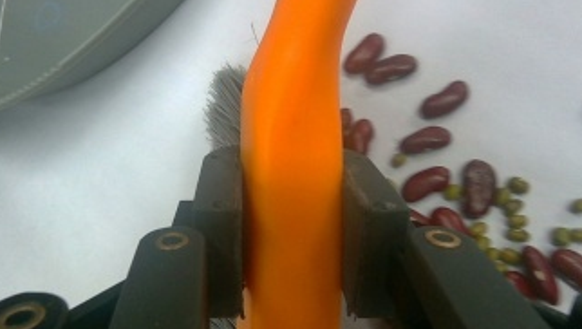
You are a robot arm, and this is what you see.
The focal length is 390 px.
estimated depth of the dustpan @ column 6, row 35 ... 20.2 cm.
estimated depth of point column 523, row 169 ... 12.5 cm.
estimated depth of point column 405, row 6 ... 14.7 cm.
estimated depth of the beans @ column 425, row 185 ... 12.9 cm.
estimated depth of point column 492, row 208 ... 12.4 cm.
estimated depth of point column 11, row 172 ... 18.4 cm.
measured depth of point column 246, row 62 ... 16.0 cm.
